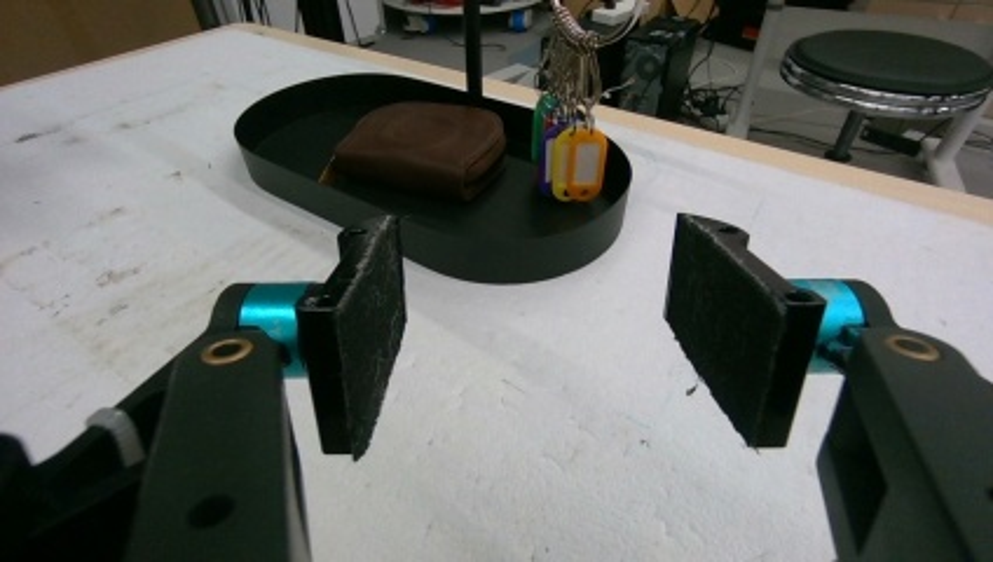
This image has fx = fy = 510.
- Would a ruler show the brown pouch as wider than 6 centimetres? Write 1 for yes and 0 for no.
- 1
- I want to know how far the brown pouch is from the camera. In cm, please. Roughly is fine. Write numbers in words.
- Thirty-four centimetres
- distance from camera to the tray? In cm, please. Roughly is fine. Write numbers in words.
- Twenty-six centimetres
